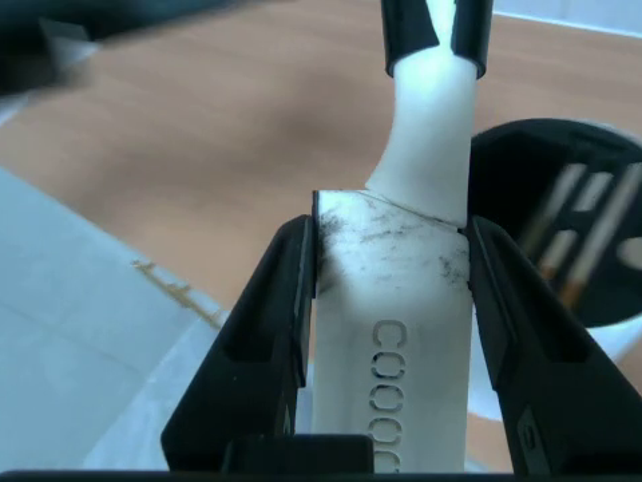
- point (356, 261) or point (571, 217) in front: point (356, 261)
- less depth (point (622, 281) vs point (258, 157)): point (622, 281)
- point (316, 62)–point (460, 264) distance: 72 centimetres
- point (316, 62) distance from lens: 77 centimetres
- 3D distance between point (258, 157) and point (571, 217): 49 centimetres
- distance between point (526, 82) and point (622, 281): 48 centimetres
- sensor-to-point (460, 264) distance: 12 centimetres
